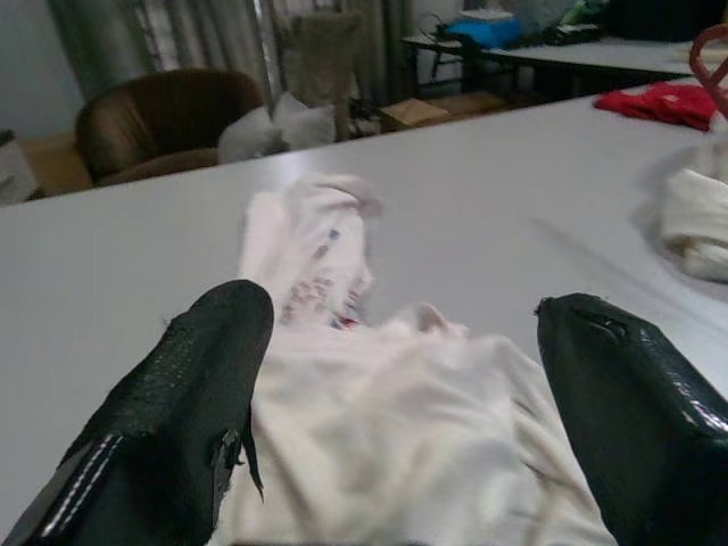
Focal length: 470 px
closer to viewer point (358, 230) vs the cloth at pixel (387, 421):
cloth at pixel (387, 421)
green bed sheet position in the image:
Not found.
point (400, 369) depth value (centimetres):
21.9
